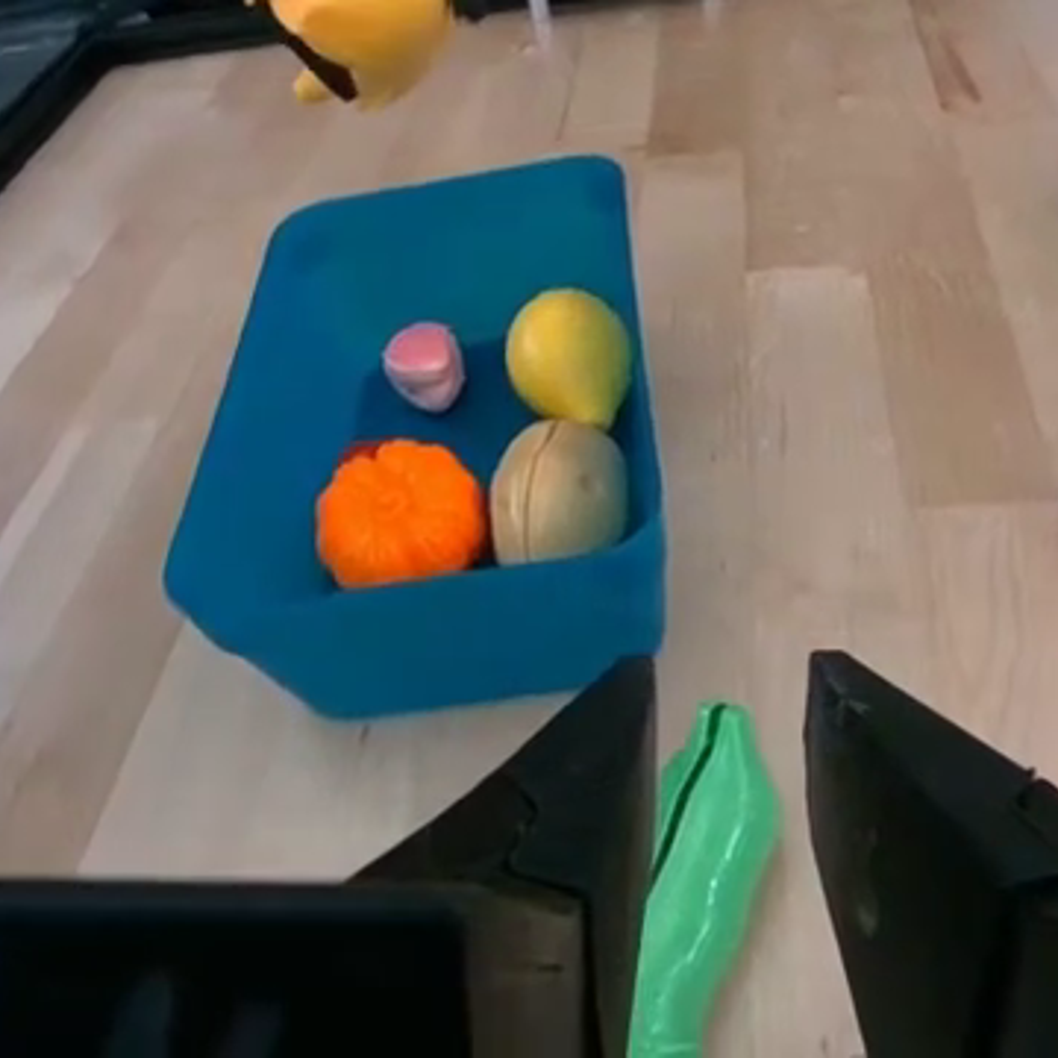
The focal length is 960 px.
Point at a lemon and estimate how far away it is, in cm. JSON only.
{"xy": [568, 351], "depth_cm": 31.3}
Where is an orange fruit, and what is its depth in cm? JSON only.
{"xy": [404, 506], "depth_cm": 27.7}
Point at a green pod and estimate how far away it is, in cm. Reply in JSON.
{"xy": [706, 853], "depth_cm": 20.7}
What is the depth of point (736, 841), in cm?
21.0
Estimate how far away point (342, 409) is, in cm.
35.4
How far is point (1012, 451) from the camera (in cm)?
30.7
